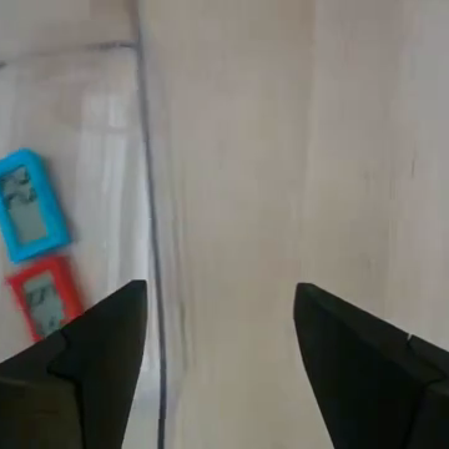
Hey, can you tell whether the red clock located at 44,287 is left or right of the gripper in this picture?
Left
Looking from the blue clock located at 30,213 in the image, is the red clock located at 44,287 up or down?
Down
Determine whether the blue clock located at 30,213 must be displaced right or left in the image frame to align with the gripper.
Right
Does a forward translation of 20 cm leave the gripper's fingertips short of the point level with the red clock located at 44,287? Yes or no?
No
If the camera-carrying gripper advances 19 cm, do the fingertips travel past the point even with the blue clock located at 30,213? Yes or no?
Yes
